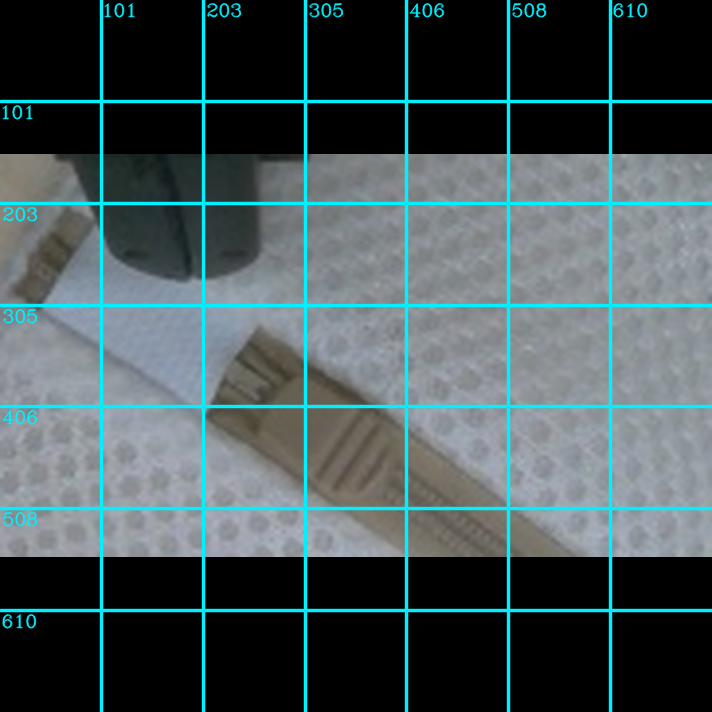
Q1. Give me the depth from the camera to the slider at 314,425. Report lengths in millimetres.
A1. 119 millimetres.

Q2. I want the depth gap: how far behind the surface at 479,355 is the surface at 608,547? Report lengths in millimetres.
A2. 27 millimetres.

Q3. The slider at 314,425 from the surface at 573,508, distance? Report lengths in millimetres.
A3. 44 millimetres.

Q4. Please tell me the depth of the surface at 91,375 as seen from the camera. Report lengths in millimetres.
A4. 107 millimetres.

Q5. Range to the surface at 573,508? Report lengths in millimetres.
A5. 136 millimetres.

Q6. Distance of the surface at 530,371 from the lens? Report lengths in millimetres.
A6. 113 millimetres.

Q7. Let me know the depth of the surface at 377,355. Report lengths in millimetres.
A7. 107 millimetres.

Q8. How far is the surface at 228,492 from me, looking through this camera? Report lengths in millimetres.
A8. 108 millimetres.

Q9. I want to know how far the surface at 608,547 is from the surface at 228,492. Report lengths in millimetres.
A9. 63 millimetres.

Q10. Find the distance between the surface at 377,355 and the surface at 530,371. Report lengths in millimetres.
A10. 21 millimetres.

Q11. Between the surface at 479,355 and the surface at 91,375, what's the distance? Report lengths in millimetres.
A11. 49 millimetres.

